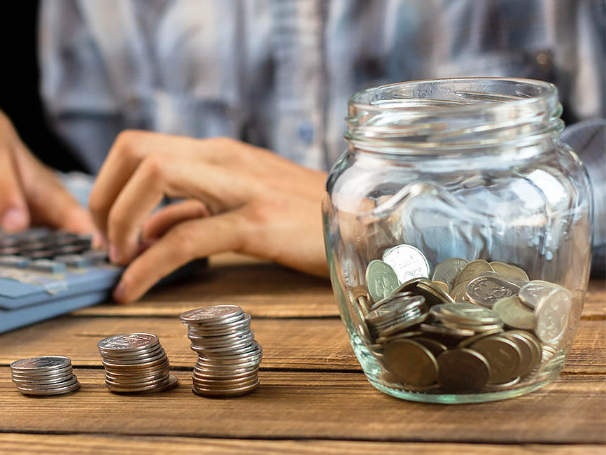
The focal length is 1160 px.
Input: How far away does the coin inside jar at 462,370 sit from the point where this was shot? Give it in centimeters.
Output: roughly 44.4 cm
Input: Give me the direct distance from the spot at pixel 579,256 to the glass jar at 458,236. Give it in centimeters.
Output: roughly 4.9 cm
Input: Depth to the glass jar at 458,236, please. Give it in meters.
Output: roughly 0.489 m
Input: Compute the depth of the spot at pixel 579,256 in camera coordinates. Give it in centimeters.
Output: roughly 47.8 cm
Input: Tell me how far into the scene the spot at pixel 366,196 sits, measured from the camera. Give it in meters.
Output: roughly 0.480 m
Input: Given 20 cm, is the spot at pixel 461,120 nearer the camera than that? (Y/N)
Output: N
